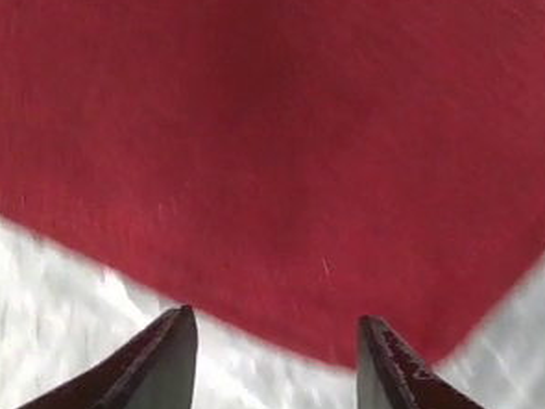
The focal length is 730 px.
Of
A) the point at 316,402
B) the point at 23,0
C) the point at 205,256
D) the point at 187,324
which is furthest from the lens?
the point at 316,402

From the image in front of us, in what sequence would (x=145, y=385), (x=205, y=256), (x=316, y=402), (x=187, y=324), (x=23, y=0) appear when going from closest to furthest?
1. (x=145, y=385)
2. (x=187, y=324)
3. (x=23, y=0)
4. (x=205, y=256)
5. (x=316, y=402)

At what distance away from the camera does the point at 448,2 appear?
0.167 meters

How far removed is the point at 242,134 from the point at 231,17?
28 mm

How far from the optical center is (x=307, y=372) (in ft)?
0.703

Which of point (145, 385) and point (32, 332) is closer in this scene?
point (145, 385)

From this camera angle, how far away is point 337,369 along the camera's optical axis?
21.4cm

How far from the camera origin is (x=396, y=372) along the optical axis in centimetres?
10.6

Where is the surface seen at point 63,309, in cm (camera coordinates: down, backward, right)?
(2.9, -19.8, -5.7)

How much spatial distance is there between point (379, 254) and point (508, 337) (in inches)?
2.11

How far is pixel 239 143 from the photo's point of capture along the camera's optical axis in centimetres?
17.9

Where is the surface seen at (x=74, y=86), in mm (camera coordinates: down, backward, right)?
(-27, -170, -45)

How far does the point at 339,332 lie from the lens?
0.678 ft

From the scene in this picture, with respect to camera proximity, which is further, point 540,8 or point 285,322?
point 285,322

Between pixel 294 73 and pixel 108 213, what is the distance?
0.059 meters

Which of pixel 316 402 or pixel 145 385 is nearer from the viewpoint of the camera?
pixel 145 385

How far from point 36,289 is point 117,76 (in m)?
0.064

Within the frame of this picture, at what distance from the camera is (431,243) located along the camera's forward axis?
0.642 feet

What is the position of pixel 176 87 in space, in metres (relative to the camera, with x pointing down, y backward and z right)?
(-0.027, -0.172, -0.022)

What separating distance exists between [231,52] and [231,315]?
0.240 feet

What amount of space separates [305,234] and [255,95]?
0.131 ft

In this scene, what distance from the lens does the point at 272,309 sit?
202 millimetres

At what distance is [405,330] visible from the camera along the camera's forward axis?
208 mm
